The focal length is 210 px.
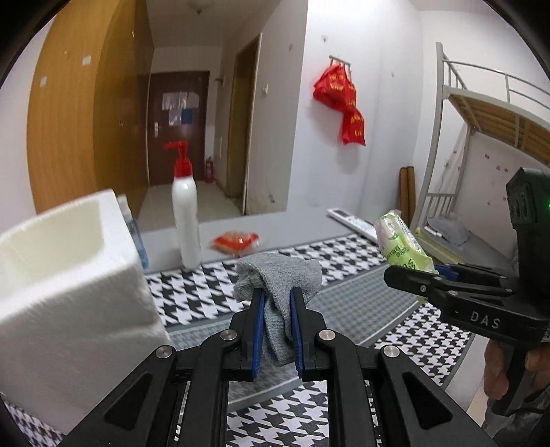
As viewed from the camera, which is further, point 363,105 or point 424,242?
point 363,105

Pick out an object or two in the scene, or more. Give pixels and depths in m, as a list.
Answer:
- grey sock (278, 282): 0.118 m

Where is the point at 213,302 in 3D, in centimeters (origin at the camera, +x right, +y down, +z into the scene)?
(-8.8, 8.8, 27.6)

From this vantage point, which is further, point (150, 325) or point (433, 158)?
point (433, 158)

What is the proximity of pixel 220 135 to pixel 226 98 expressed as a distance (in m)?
0.621

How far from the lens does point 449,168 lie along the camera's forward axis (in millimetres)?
1557

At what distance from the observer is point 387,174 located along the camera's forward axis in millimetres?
1826

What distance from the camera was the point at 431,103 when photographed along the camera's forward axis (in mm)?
1492

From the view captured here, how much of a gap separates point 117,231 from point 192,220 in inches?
7.45

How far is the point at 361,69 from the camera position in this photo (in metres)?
1.155

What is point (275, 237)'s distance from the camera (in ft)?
1.484

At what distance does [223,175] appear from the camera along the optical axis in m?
2.964

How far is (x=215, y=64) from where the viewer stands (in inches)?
103.04

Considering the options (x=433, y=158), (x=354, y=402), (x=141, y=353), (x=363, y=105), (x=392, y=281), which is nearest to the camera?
(x=354, y=402)

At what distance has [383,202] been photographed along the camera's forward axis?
197.8 centimetres

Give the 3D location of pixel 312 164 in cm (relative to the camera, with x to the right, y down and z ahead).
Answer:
(25.4, -52.1, 140.7)

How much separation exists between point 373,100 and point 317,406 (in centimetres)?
192.7

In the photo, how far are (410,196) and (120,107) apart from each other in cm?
303.8
